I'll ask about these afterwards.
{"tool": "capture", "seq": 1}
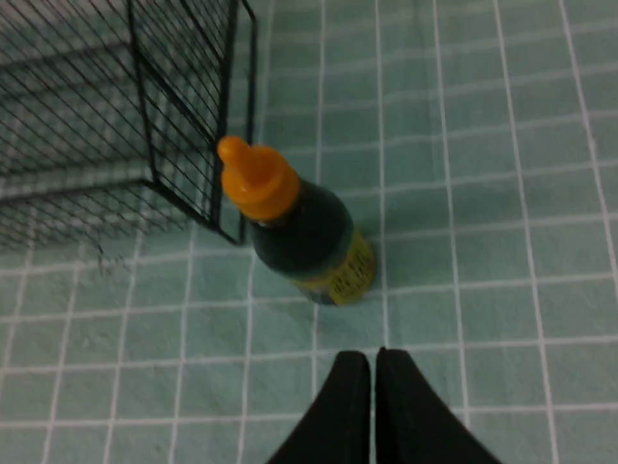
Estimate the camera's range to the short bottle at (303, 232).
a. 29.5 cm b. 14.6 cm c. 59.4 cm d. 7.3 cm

a.

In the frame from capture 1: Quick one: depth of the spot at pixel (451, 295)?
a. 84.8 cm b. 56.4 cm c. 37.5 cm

c.

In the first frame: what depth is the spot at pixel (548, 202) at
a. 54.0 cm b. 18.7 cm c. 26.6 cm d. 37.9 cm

d.

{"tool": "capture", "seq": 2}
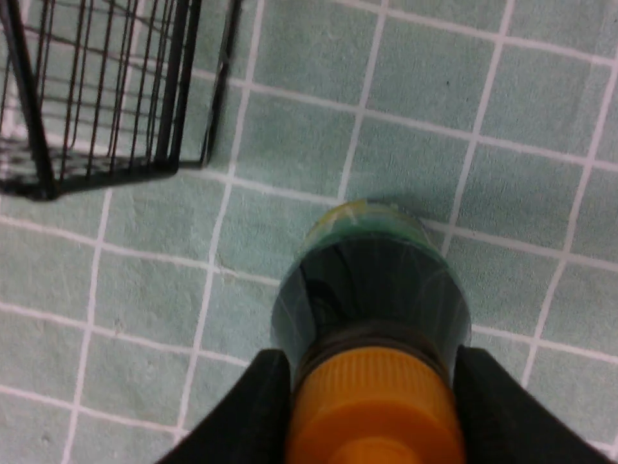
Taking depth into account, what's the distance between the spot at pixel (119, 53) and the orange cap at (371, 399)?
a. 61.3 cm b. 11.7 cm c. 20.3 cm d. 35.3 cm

c.

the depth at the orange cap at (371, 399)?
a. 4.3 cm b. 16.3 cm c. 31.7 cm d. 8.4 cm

d.

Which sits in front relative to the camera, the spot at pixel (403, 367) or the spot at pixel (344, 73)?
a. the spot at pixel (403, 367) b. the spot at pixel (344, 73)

a.

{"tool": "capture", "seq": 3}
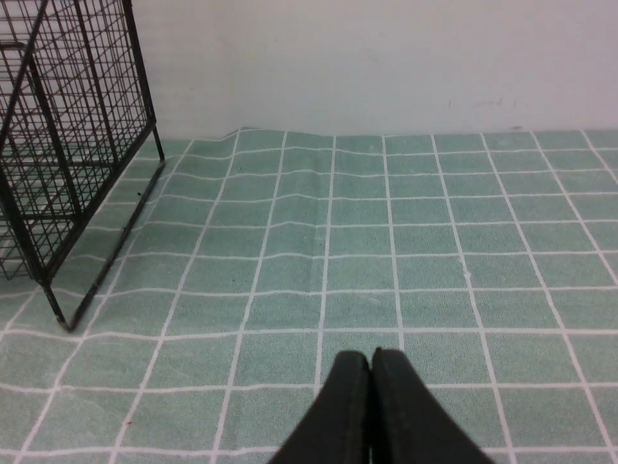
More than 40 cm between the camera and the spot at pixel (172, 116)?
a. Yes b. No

a.

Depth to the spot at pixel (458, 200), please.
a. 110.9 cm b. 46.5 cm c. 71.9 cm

b.

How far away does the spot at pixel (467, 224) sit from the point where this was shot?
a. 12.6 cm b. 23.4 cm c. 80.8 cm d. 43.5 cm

d.

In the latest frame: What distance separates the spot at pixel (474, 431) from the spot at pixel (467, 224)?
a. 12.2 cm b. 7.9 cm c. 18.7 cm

c.

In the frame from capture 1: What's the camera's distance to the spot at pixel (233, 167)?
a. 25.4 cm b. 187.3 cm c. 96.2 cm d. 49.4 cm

a.

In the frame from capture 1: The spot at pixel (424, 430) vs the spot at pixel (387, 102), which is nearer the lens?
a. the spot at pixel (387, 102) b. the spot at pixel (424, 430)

b.

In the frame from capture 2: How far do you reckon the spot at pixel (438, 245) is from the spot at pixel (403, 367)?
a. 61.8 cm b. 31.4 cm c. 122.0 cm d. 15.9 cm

d.

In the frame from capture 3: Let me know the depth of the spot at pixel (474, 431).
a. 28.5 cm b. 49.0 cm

a.

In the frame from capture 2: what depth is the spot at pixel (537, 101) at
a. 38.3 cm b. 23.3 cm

b.

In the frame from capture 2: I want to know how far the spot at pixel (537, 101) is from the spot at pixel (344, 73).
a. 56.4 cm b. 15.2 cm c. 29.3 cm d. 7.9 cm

d.

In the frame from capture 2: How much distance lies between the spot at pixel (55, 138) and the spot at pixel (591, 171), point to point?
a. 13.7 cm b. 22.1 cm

b.

